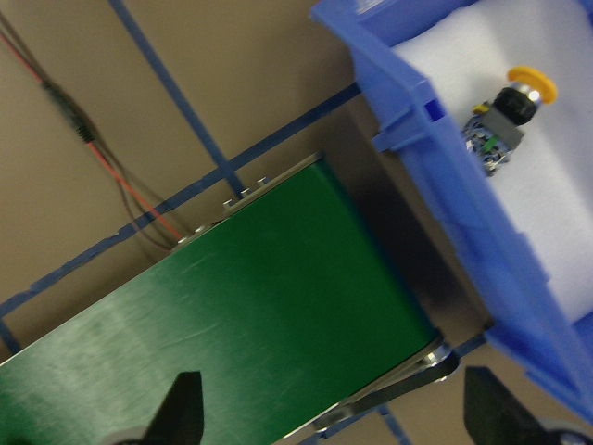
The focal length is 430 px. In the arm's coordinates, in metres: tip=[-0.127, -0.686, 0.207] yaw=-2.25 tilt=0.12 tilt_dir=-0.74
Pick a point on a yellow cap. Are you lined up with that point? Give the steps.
Yellow cap: at (530, 76)
Where the gripper would land: (315, 307)
Error right in the picture ≈ 0.153 m
Error up in the picture ≈ 0.157 m
Picture right, in the arm's axes = (cos(yaw), sin(yaw)) = (cos(-2.25), sin(-2.25)) = (-0.628, -0.778)
Picture up, in the arm's axes = (-sin(yaw), cos(yaw)) = (0.778, -0.628)
Move = error right × picture right + error up × picture up = 0.153 × (-0.628, -0.778) + 0.157 × (0.778, -0.628) = (0.026, -0.218) m
Target = tip + move = (-0.127, -0.686) + (0.026, -0.218) = (-0.101, -0.904) m
Distance to move = √(0.026² + (-0.218)²) = 0.220 m
Lined up (within 0.02 m)? 0.220 ≥ 0.02, so no
